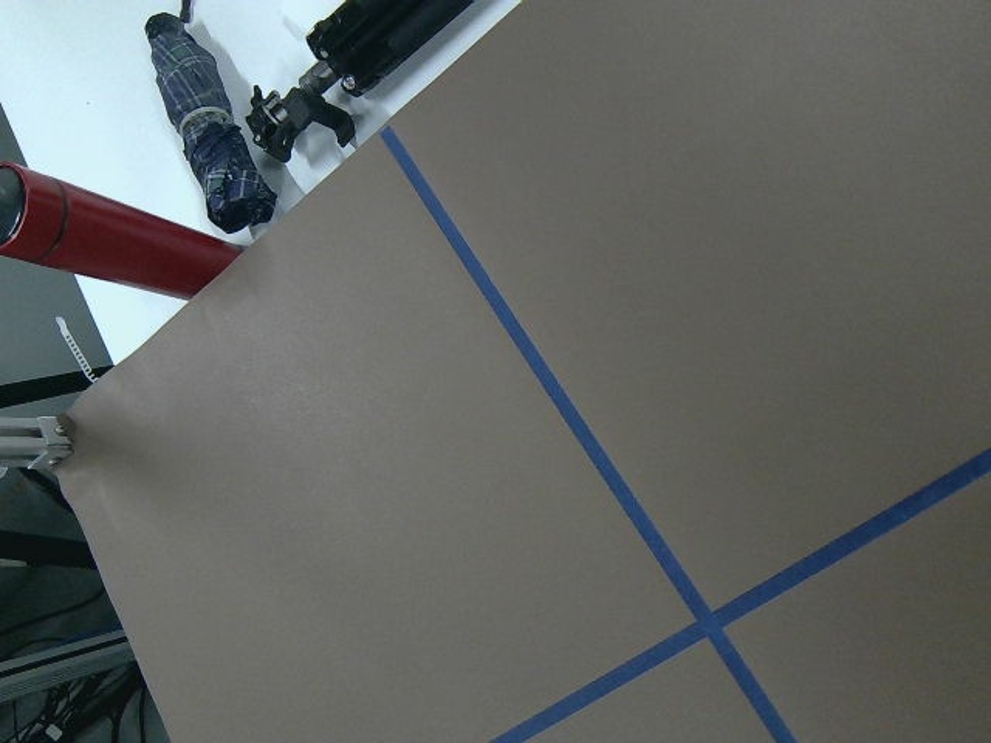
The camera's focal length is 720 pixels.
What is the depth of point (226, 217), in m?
0.655
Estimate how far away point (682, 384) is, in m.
0.437
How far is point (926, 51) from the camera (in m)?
0.403
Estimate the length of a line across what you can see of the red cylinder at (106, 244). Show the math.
Actual size ≈ 6.0 cm
Edge pixels: (95, 276), (121, 204)
Apparent size = sqrt((121 - 95)^2 + (276 - 204)^2) = 77 px
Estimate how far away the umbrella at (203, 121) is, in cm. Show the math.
Actual size ≈ 5.5 cm
Edge pixels: (178, 133), (232, 108)
Apparent size = sqrt((232 - 178)^2 + (133 - 108)^2) = 60 px
Distance from the camera = focal length * actual size / apparent size = 720 * 5.5 / 60 = 66.0 cm
